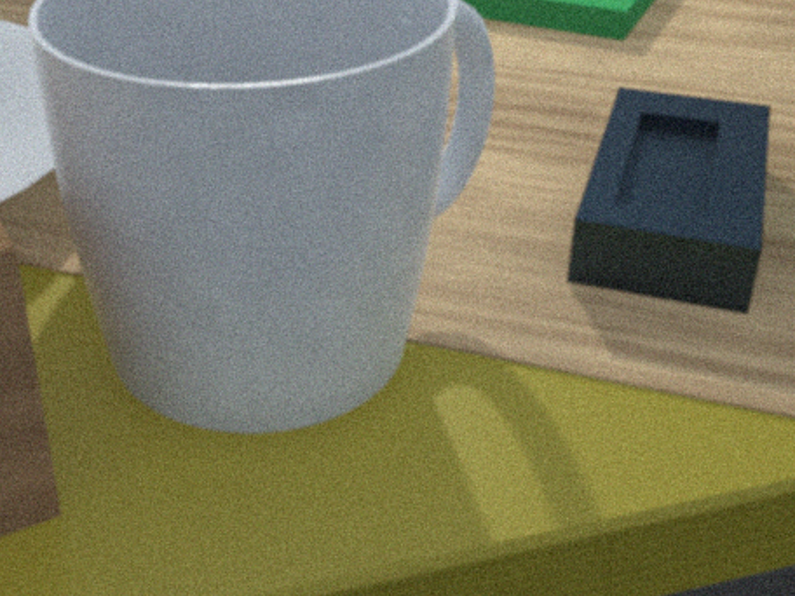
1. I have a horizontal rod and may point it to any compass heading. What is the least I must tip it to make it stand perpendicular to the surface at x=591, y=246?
0 deg.
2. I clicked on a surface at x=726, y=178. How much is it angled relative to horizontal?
0 deg.
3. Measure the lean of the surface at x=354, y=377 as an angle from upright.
10 deg.
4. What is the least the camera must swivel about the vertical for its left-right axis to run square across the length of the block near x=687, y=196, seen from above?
15 deg.
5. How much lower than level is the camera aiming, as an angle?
34 deg.
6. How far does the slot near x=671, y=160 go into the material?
0.004 m.
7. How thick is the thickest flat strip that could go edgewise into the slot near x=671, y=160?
0.024 m.
